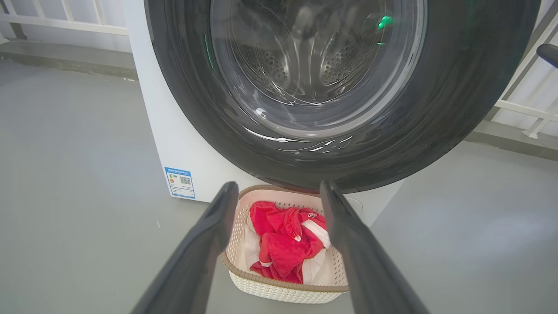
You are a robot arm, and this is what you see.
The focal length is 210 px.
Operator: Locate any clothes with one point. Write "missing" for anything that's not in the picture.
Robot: 285,244
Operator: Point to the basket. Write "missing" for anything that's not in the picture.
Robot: 283,289
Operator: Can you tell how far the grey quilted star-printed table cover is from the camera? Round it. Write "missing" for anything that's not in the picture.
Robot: missing
